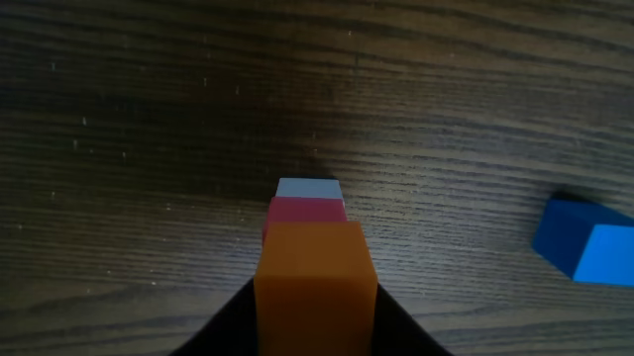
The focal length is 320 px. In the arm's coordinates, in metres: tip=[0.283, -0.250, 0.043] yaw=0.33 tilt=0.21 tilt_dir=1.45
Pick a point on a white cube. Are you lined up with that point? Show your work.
White cube: pixel (308, 188)
Spot straight below the gripper: (310, 297)
Offset right in the image ≈ 0.001 m
Offset up in the image ≈ 0.023 m
Image right, in the arm's axes = (cos(yaw), sin(yaw)) = (cos(0.33), sin(0.33)) = (0.946, 0.324)
Image up, in the arm's axes = (-sin(yaw), cos(yaw)) = (-0.324, 0.946)
Move = offset right * image right + offset up * image up = 0.001 * (0.946, 0.324) + 0.023 * (-0.324, 0.946) = (-0.007, 0.022) m
Target = tip + move = (0.283, -0.250) + (-0.007, 0.022) = (0.276, -0.228) m
Length of the move = sqrt((-0.007)^2 + 0.022^2) = 0.023 m
Lined up (within 0.02 m)? 0.023 >= 0.02, so no
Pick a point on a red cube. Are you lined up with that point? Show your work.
Red cube: pixel (308, 210)
Spot straight below the gripper: (310, 297)
Offset right in the image ≈ 0.000 m
Offset up in the image ≈ 0.023 m
Image right, in the arm's axes = (cos(yaw), sin(yaw)) = (cos(0.33), sin(0.33)) = (0.946, 0.324)
Image up, in the arm's axes = (-sin(yaw), cos(yaw)) = (-0.324, 0.946)
Move = offset right * image right + offset up * image up = 0.000 * (0.946, 0.324) + 0.023 * (-0.324, 0.946) = (-0.007, 0.022) m
Target = tip + move = (0.283, -0.250) + (-0.007, 0.022) = (0.276, -0.228) m
Length of the move = sqrt((-0.007)^2 + 0.022^2) = 0.023 m
Lined up (within 0.02 m)? 0.023 >= 0.02, so no
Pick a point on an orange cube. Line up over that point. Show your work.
Orange cube: pixel (316, 287)
Spot straight below the gripper: (310, 297)
Offset right in the image ≈ 0.000 m
Offset up in the image ≈ 0.020 m
Image right, in the arm's axes = (cos(yaw), sin(yaw)) = (cos(0.33), sin(0.33)) = (0.946, 0.324)
Image up, in the arm's axes = (-sin(yaw), cos(yaw)) = (-0.324, 0.946)
Move = offset right * image right + offset up * image up = 0.000 * (0.946, 0.324) + 0.020 * (-0.324, 0.946) = (-0.006, 0.019) m
Target = tip + move = (0.283, -0.250) + (-0.006, 0.019) = (0.277, -0.231) m
Length of the move = sqrt((-0.006)^2 + 0.019^2) = 0.01992 m
Lined up to begin with (within 0.02 m)? 0.01992 < 0.02, so yes
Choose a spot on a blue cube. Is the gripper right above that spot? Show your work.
Blue cube: pixel (586, 240)
Spot straight below the gripper: (310, 297)
Offset right in the image ≈ 0.108 m
Offset up in the image ≈ 0.004 m
Image right, in the arm's axes = (cos(yaw), sin(yaw)) = (cos(0.33), sin(0.33)) = (0.946, 0.324)
Image up, in the arm's axes = (-sin(yaw), cos(yaw)) = (-0.324, 0.946)
Move = offset right * image right + offset up * image up = 0.108 * (0.946, 0.324) + 0.004 * (-0.324, 0.946) = (0.101, 0.039) m
Target = tip + move = (0.283, -0.250) + (0.101, 0.039) = (0.384, -0.211) m
Length of the move = sqrt(0.101^2 + 0.039^2) = 0.108 m
Lined up (within 0.02 m)? 0.108 >= 0.02, so no
